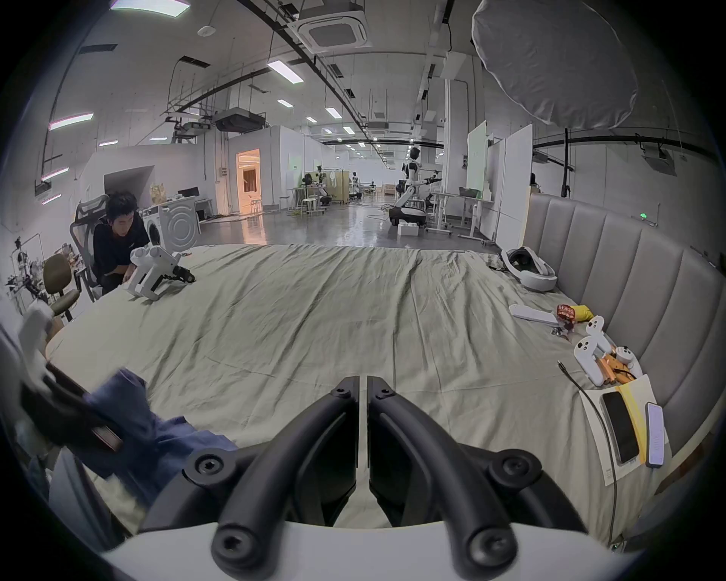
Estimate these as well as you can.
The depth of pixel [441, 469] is 0.04 meters.
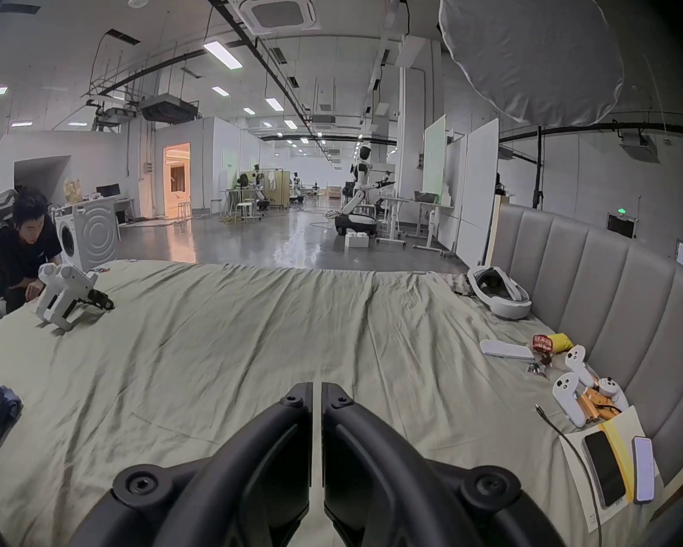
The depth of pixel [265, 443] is 0.06 meters.
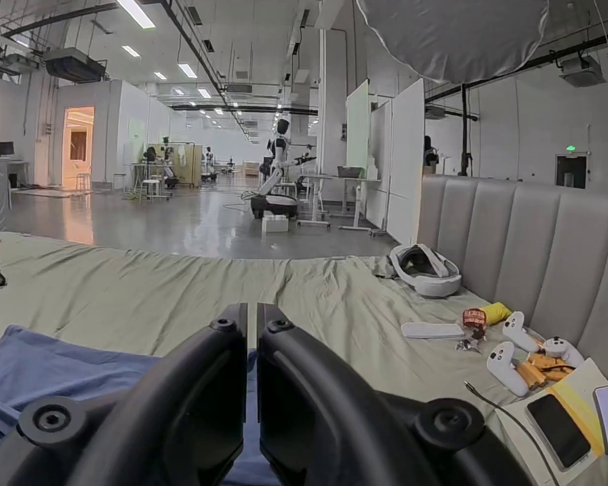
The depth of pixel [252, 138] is 6.63 meters.
